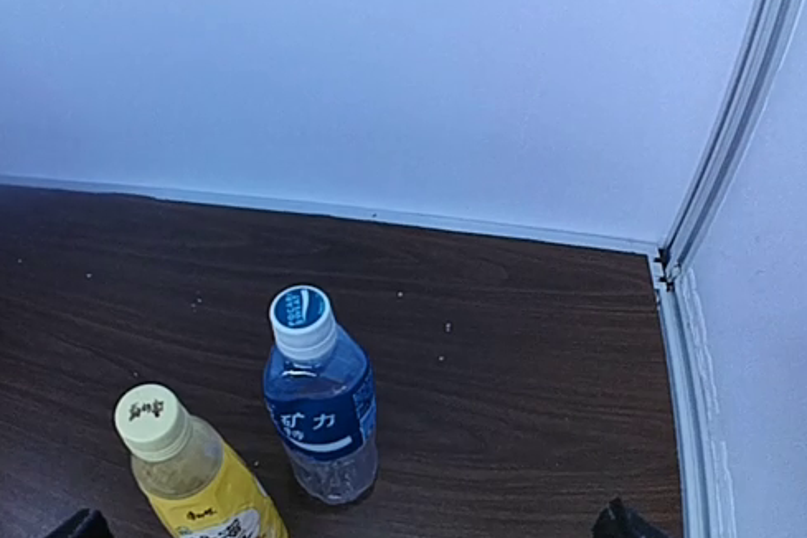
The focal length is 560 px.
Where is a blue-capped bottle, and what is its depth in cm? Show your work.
Location: (320, 396)
Edges: (266, 396), (373, 393)
Apparent size = sqrt((373 - 266)**2 + (396 - 393)**2) = 107 px
True size ~ 5.9 cm
Distance = focal length * true size / apparent size = 560 * 5.9 / 107 = 30.9 cm
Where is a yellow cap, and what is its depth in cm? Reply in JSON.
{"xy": [151, 420], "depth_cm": 21.9}
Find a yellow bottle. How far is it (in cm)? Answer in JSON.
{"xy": [198, 486], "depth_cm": 24.1}
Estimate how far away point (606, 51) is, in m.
0.449
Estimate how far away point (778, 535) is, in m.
0.285
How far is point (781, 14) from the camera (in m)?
0.349
